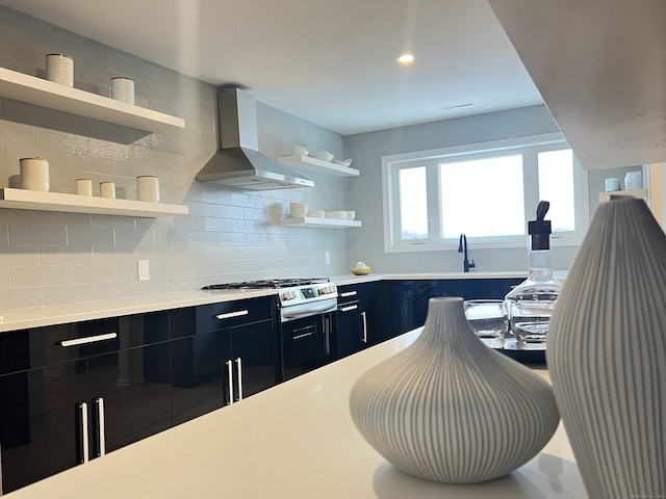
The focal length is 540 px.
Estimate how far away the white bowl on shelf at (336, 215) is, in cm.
501.2
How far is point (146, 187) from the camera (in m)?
3.07
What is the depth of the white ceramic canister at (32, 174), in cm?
243.9
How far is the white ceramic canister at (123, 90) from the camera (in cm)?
291.4
